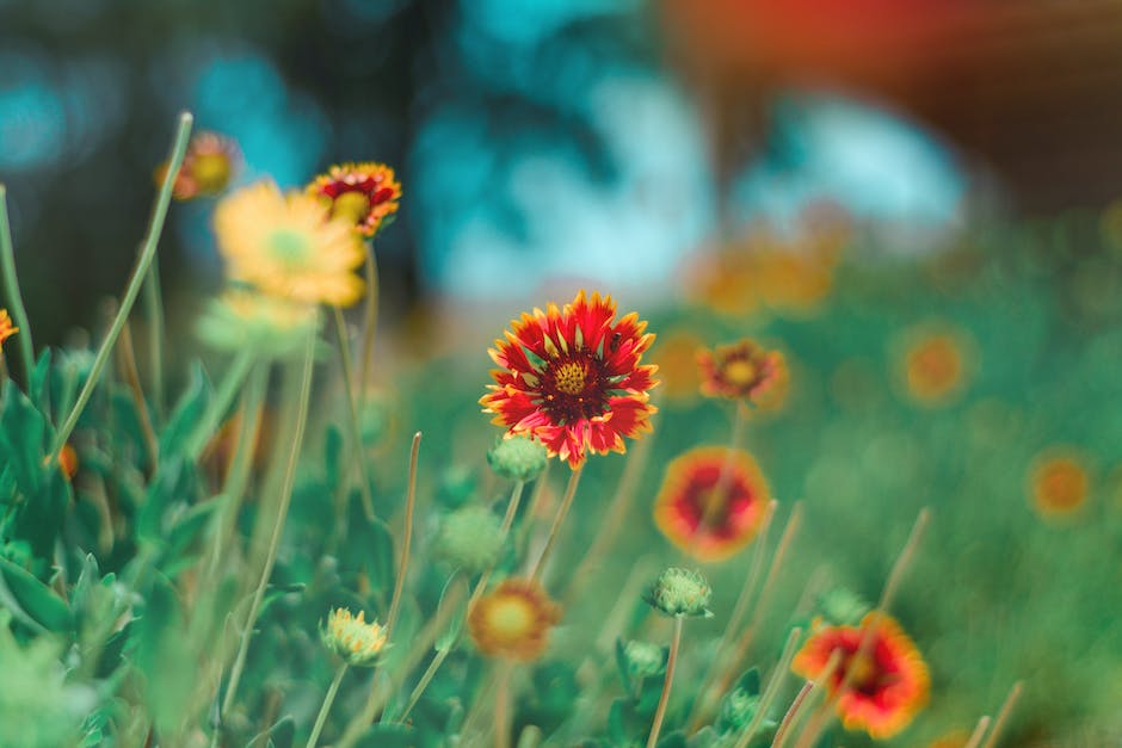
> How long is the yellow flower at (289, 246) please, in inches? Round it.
Around 2in, longest side.
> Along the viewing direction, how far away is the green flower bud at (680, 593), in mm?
553mm.
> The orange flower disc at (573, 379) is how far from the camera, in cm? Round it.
That's 54cm.
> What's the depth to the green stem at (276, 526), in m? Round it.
Estimated at 0.54m.
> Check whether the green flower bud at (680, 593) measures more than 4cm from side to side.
No
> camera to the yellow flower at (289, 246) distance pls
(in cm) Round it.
The yellow flower at (289, 246) sits about 51cm away.
